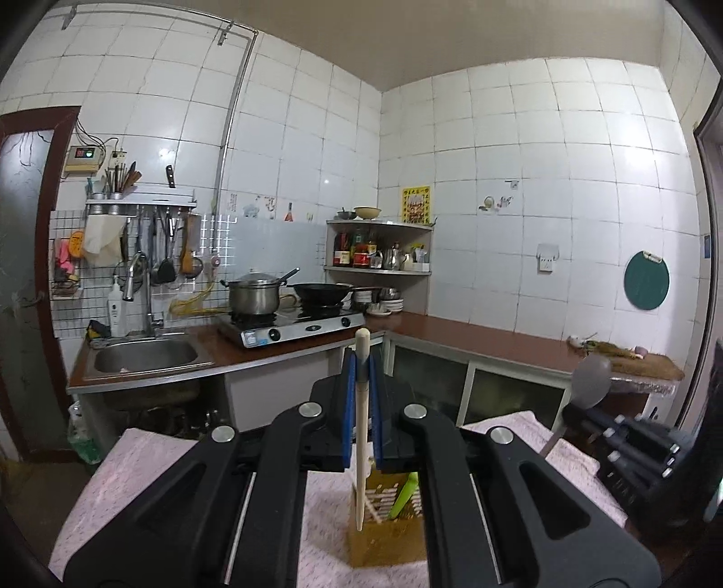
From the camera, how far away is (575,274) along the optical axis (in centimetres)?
128.5

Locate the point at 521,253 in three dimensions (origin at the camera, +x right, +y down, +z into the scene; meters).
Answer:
(0.988, -0.222, 1.519)

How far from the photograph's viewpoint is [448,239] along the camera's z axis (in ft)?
6.09

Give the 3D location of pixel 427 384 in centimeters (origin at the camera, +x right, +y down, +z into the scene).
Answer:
(35.8, 51.3, 143.2)

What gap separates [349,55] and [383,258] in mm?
1620

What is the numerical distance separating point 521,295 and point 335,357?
117.5 cm

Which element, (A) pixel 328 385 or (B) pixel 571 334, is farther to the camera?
(B) pixel 571 334

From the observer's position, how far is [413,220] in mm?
2034

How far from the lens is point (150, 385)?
2.165 ft

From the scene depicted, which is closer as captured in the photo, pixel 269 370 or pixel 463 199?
pixel 269 370

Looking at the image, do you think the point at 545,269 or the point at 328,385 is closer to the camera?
the point at 328,385

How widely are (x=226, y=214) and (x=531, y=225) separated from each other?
1.78 meters

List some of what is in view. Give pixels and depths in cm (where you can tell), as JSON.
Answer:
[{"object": "pale wooden chopstick", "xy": [360, 434]}, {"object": "green utensil", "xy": [405, 493], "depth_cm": 28.2}, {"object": "yellow holder", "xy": [384, 536]}]

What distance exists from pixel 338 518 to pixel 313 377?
38.23 inches

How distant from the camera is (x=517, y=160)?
4.790ft

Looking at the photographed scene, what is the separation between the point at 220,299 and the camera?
139.6 cm

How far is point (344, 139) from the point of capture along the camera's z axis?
1.91 m

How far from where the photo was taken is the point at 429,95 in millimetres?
1824
